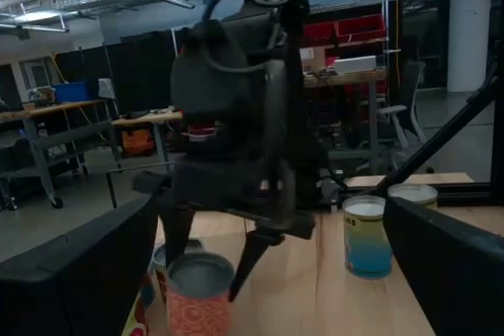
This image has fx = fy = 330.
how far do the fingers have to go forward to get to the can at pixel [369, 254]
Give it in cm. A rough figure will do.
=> 28 centimetres
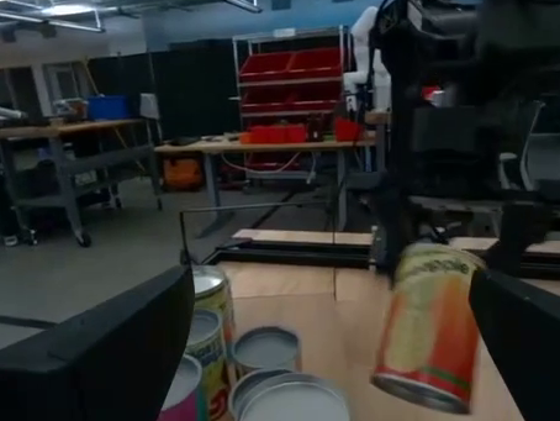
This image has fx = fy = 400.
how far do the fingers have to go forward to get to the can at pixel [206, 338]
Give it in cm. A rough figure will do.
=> 18 centimetres
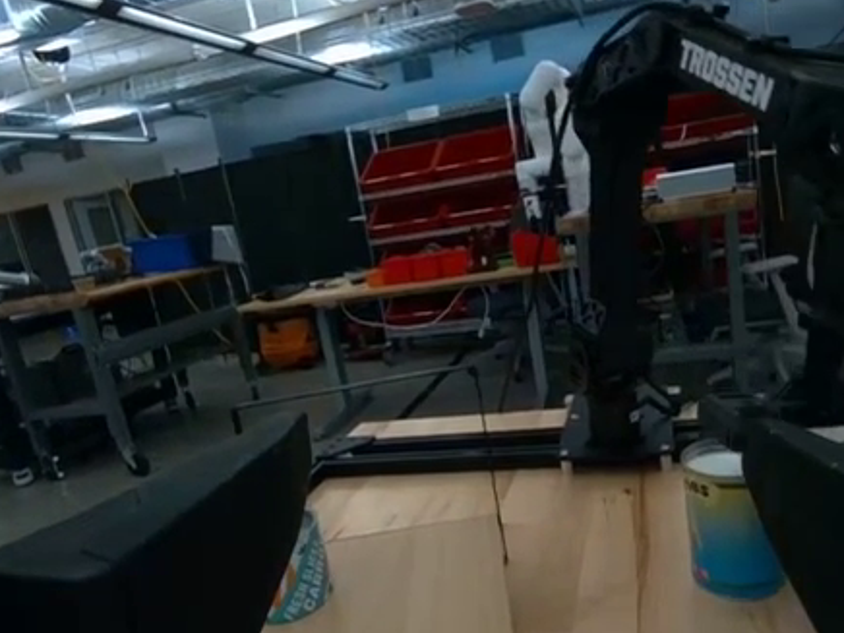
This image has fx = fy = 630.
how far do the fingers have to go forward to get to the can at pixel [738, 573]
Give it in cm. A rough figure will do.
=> 27 centimetres
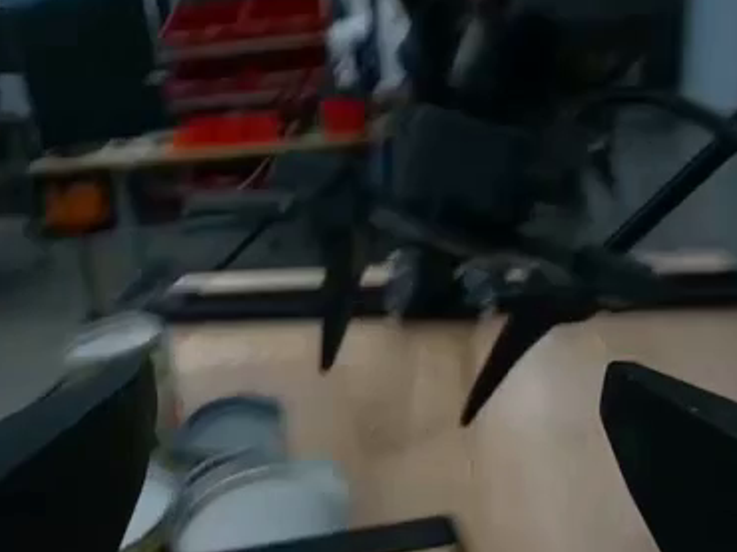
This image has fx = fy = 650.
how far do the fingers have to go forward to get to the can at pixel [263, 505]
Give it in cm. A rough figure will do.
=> 12 centimetres
